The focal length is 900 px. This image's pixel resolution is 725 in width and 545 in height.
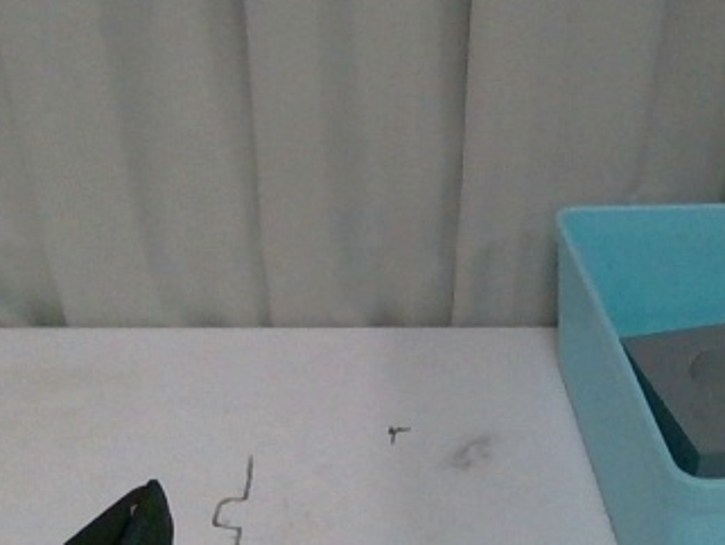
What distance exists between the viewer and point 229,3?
492 mm

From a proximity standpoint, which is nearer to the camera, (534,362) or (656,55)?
(656,55)

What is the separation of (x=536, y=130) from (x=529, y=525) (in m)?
0.22

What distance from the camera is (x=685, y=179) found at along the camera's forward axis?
21.30 inches

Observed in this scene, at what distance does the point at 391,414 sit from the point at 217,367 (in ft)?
0.39

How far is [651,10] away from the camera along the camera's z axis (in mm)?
474

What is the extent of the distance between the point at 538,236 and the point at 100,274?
0.28 metres

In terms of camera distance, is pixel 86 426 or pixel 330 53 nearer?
pixel 330 53

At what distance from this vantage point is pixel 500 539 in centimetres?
43.5

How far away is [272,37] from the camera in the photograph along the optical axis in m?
0.49

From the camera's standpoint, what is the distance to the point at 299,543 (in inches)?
17.30

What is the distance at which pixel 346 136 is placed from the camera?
52.3cm

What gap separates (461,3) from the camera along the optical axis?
48.4cm

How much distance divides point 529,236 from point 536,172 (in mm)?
46

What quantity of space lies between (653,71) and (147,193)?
0.30 meters

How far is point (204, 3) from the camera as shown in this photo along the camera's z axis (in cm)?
49.0

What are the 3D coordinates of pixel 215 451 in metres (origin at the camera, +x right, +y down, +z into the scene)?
(-0.080, 0.099, 0.503)

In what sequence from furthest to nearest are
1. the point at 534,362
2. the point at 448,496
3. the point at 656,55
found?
1. the point at 534,362
2. the point at 656,55
3. the point at 448,496

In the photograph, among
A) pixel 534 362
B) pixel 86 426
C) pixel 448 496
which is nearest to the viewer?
pixel 448 496

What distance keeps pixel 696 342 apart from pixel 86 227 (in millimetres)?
359

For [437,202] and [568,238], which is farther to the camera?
[437,202]

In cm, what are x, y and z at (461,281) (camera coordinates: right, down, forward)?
(6.4, 0.6, 57.7)

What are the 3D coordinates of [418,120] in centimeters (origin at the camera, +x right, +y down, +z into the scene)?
(3.3, -8.6, 51.6)
